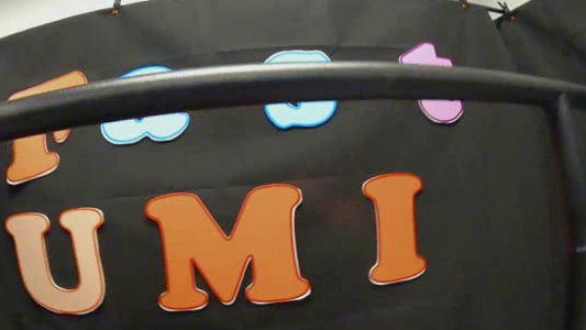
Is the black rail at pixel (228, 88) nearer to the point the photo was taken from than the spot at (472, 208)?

yes

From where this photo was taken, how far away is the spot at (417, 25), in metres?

Somewhere near 1.125 metres.

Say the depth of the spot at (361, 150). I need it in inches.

I'd say 34.6 inches.

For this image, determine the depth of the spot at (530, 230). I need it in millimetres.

Its depth is about 914 millimetres.

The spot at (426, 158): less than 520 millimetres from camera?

no

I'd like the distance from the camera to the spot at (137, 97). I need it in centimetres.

Roughly 12.1 centimetres from the viewpoint.

